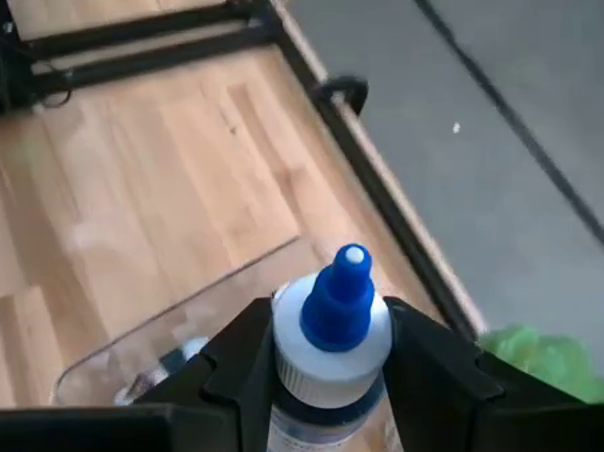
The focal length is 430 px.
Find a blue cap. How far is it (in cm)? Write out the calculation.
Location: (332, 339)
Endpoints: (311, 292), (373, 303)
Span in the image = sqrt((373 - 311)^2 + (303 - 292)^2) = 63 px
True span: about 1.2 cm
Depth = focal length * true span / span in the image = 430 * 1.2 / 63 = 8.2 cm
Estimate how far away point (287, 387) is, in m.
0.097
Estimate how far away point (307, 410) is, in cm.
10.0
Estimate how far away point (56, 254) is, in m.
0.426
